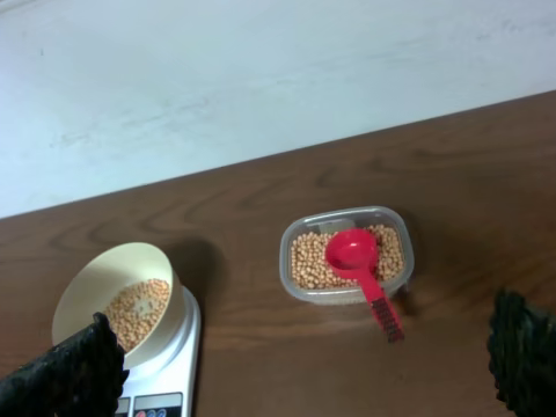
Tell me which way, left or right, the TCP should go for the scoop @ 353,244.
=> right
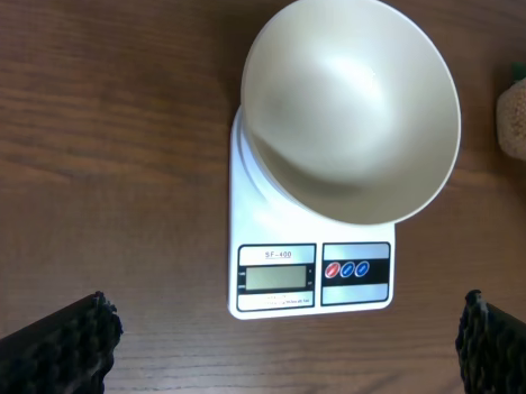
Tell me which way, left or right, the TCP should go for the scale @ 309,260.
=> right
